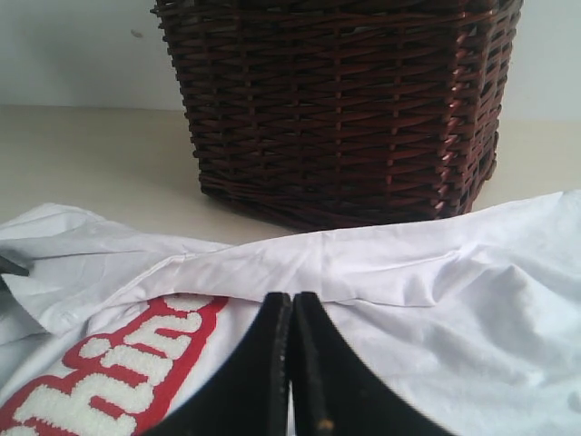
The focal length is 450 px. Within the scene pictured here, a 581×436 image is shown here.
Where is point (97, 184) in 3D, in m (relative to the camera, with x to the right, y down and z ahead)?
(-0.237, -0.019, 0.557)

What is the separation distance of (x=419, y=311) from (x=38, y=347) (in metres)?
0.273

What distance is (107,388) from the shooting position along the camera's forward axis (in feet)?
0.947

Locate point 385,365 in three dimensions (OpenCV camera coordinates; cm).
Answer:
(6.4, 11.0, 29.8)

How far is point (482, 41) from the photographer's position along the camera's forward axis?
29.0cm

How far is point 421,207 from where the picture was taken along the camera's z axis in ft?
1.194

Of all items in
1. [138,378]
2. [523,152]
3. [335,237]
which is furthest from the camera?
[523,152]

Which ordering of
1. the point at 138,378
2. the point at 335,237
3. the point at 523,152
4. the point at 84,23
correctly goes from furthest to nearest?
the point at 84,23 > the point at 523,152 > the point at 335,237 > the point at 138,378

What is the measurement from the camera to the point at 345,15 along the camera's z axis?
30.5 cm

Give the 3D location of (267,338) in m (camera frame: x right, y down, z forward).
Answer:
(-0.004, 0.028, 0.091)

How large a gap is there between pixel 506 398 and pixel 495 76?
229 millimetres

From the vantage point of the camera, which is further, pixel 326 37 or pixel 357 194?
pixel 357 194

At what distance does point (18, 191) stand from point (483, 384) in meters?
0.547

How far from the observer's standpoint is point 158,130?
2.285 feet

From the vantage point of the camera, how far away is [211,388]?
0.074 m

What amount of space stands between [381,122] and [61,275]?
0.885 ft

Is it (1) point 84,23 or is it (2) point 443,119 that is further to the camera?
(1) point 84,23

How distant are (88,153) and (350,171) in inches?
16.97

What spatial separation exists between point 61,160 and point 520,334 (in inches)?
23.31

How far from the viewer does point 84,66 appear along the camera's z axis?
2.551ft

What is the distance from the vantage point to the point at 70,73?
79.5cm

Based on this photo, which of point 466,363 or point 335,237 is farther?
point 335,237

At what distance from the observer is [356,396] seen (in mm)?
71
